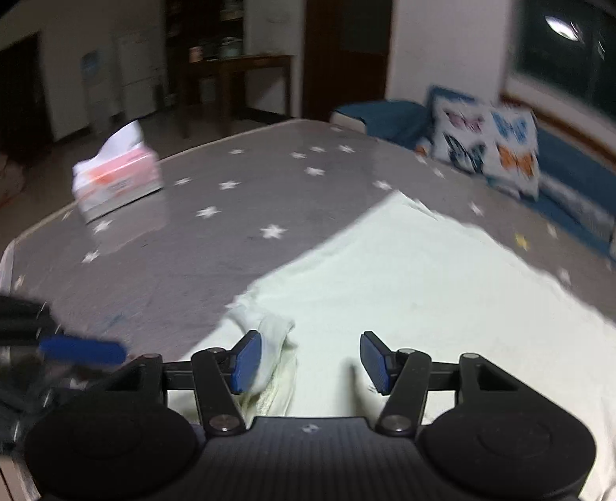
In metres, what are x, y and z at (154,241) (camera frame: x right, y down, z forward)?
(-0.163, -0.011, 0.283)

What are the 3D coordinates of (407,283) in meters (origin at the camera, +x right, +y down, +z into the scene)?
(0.084, 0.027, 0.235)

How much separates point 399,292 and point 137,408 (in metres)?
0.211

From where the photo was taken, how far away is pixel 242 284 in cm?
23.4

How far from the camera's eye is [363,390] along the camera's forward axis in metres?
0.165

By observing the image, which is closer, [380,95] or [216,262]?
[216,262]

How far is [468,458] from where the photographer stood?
0.037 metres

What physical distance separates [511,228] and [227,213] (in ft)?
1.104

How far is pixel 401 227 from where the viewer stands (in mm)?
288

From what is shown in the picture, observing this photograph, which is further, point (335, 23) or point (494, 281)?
point (335, 23)

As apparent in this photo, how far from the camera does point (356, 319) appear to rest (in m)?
0.207

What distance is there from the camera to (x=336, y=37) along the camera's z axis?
197.7cm

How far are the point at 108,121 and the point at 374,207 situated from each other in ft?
15.890

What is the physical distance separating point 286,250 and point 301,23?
2605 millimetres

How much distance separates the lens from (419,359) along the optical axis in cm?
9.1

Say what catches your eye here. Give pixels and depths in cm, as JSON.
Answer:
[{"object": "pink tissue box", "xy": [117, 183], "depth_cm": 31.9}, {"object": "garment", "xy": [409, 277], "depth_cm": 23.9}]

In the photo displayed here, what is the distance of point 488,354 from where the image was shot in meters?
0.177

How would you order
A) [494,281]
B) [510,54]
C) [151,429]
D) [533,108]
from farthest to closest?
[510,54] > [533,108] > [494,281] > [151,429]
